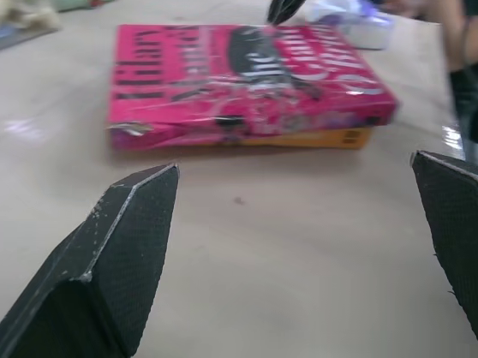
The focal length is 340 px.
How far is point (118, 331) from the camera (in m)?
0.063
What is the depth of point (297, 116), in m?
0.261
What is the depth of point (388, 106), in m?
0.282
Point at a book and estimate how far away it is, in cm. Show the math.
Pixel: (247, 75)
Edges: (110, 87), (386, 87)
Span in the image = 386 - 110 = 276 px
Real span ≈ 23.1 cm
Distance = focal length × real span / span in the image = 340 × 23.1 / 276 = 28.5 cm
